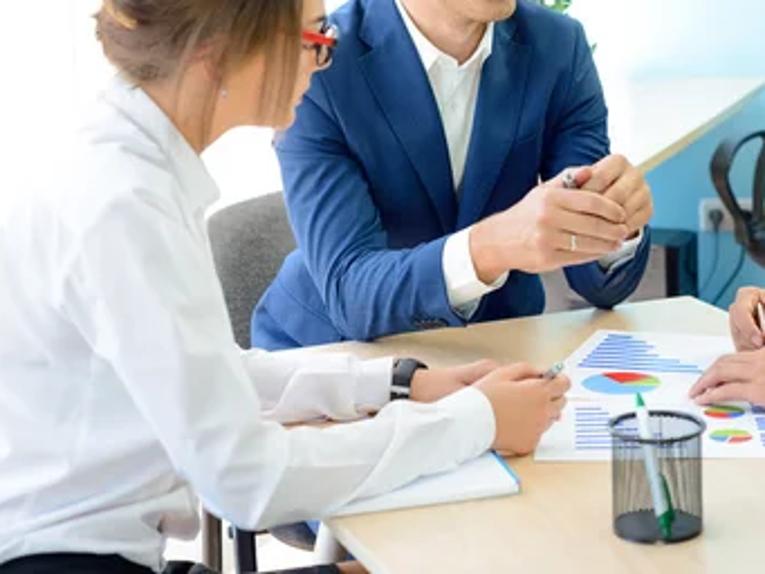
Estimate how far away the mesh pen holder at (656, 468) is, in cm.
145.4
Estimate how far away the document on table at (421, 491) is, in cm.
155.3
